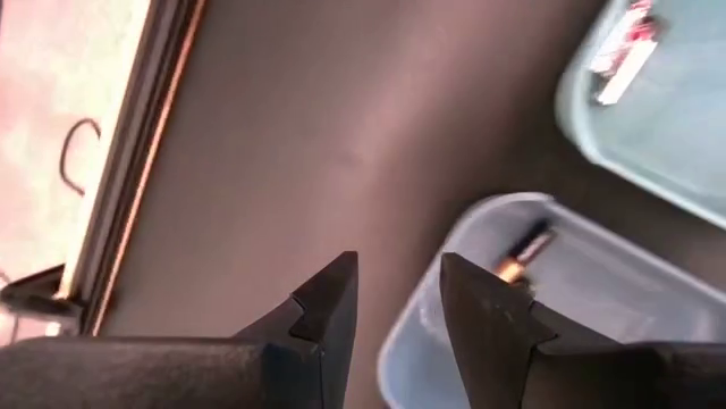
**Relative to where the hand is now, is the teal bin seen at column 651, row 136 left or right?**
Right.

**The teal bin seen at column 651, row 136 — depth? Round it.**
About 22 cm.

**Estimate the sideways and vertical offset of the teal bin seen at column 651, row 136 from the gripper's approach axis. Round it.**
Right: 16 cm; up: 2 cm.

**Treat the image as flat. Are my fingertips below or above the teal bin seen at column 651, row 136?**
Below.

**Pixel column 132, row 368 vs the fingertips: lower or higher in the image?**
Lower.

